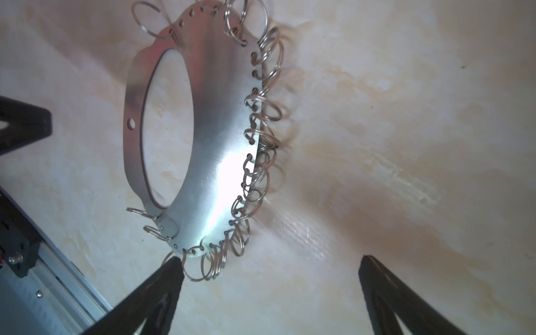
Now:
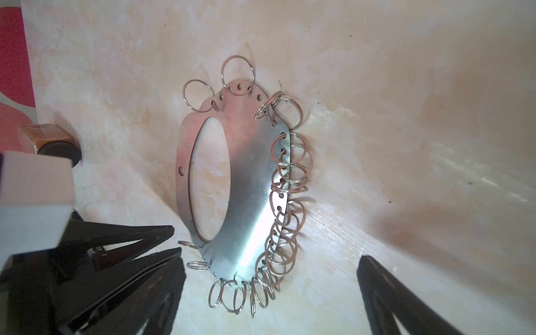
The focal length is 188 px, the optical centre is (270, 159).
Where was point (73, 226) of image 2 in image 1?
moved
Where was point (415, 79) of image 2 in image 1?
out of view
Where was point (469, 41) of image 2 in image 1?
out of view
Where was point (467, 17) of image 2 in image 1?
out of view
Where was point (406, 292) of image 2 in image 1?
on the gripper
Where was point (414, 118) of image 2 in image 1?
out of view
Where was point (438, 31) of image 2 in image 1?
out of view
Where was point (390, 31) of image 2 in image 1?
out of view
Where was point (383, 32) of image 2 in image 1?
out of view
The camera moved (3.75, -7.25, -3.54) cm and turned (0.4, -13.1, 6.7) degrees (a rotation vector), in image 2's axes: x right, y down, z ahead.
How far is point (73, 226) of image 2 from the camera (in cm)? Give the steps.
Match in image 1: it moved, so can't triangulate
Depth ≈ 13.5 cm
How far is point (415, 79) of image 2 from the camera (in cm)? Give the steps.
Match in image 1: out of view, so can't triangulate
Depth ≈ 8.7 cm
